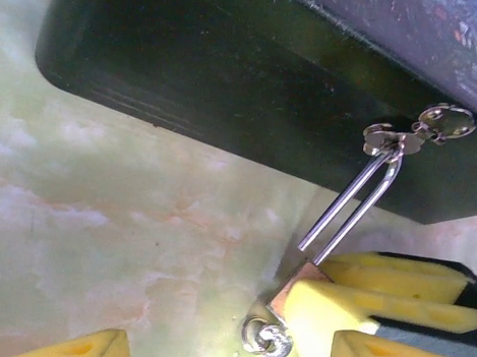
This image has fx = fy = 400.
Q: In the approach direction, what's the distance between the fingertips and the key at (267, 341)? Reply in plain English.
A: Looking down the gripper's axis, the fingertips are behind the key at (267, 341) by 48 millimetres.
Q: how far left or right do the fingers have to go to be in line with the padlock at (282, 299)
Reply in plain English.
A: The lateral move that lines the hand up with the padlock at (282, 299) is 22 millimetres right.
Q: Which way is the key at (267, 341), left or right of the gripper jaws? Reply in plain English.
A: Relative to the gripper, the key at (267, 341) is on the right.
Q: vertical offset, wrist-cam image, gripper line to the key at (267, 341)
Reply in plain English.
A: The tool-frame vertical offset from the gripper line to the key at (267, 341) comes out to 60 millimetres down.
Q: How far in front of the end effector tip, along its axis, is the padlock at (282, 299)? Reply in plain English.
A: In the pointing direction, the distance still to close between the jaws and the padlock at (282, 299) is 56 millimetres.
